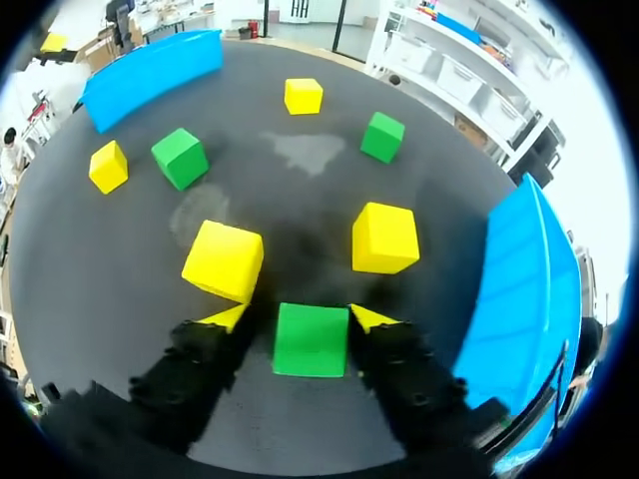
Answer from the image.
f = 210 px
How much more depth does the black table located at [131, 230] have than the small green cube located at [312, 339] in cm? Answer in JSON.
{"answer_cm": 4}
Compute the norm of the vector from the black table located at [131, 230] to the small green cube located at [312, 339]. In cm, please. Answer in JSON.
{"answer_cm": 14}
Please estimate how far point [329, 144] lies from point [146, 351]. In cm, please. Answer in JSON.
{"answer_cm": 20}
Point [200, 210] — depth in cm? Answer in JSON.
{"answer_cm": 13}
Between point [329, 144] and point [146, 351], which is at greater depth? Answer in JSON.
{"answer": "point [329, 144]"}
